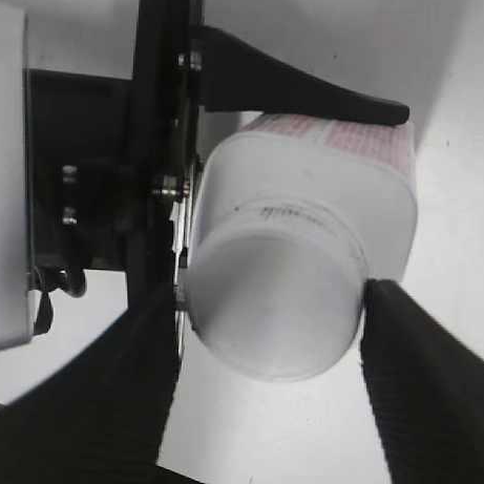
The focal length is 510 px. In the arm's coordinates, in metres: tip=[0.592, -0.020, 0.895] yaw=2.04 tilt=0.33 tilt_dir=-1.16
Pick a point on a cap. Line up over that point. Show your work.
Cap: pixel (273, 307)
Spot straight below the gripper: (270, 320)
Error right in the image ≈ 0.003 m
Error up in the image ≈ 0.010 m
Image right, in the arm's axes = (cos(yaw), sin(yaw)) = (cos(2.04), sin(2.04)) = (-0.452, 0.892)
Image up, in the arm's axes = (-sin(yaw), cos(yaw)) = (-0.892, -0.452)
Move = error right · image right + error up · image up = 0.003 · (-0.452, 0.892) + 0.010 · (-0.892, -0.452) = (-0.010, -0.002) m
Target = tip + move = (0.592, -0.020) + (-0.010, -0.002) = (0.582, -0.022) m
Length of the move = √((-0.010)² + (-0.002)²) = 0.010 m
Lined up before moving (within 0.02 m)? 0.010 < 0.02, so yes
